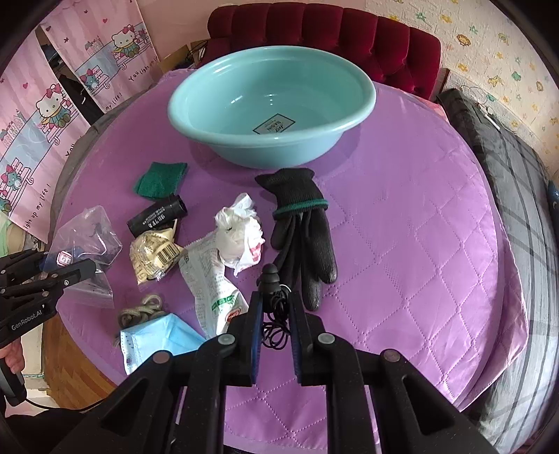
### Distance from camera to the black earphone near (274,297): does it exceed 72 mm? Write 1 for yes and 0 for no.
1

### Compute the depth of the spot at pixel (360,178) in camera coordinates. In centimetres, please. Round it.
Around 26 cm

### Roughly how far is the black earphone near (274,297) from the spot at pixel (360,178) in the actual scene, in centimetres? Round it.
Around 21 cm

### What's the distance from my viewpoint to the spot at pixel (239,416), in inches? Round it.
Around 7 in

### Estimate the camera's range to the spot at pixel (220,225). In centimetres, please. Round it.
Around 21 cm

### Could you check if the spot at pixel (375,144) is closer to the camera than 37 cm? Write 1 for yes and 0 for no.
1

